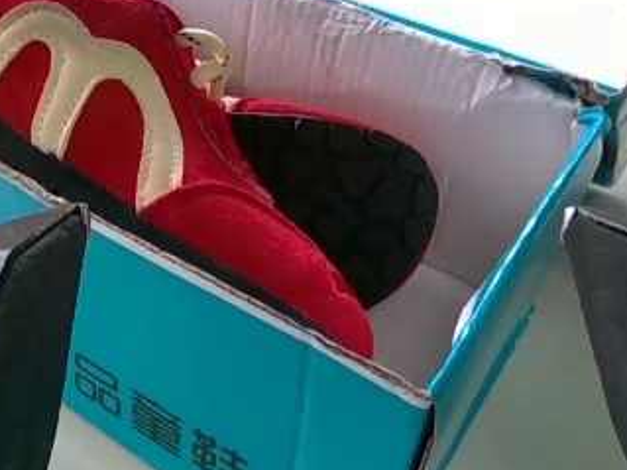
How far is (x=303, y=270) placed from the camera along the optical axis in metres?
0.195

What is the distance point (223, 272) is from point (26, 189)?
4.8 centimetres

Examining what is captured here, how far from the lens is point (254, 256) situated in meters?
0.194

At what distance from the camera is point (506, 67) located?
24.8 centimetres

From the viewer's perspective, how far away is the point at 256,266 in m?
0.193

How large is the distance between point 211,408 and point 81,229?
3.43 inches

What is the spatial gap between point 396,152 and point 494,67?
0.137ft

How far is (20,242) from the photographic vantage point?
0.271 feet

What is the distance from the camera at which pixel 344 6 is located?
0.266 m

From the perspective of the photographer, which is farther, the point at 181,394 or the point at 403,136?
the point at 403,136

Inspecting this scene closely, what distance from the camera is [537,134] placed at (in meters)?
0.252

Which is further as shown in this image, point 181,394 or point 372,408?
point 181,394

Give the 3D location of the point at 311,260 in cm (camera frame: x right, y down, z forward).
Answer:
(-0.1, 0.6, 19.7)

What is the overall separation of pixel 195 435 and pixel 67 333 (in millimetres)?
103

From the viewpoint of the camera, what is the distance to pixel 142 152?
0.198 metres

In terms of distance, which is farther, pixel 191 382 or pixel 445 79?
pixel 445 79

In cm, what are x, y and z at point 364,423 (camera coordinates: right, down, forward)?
(0.9, 3.6, 15.0)
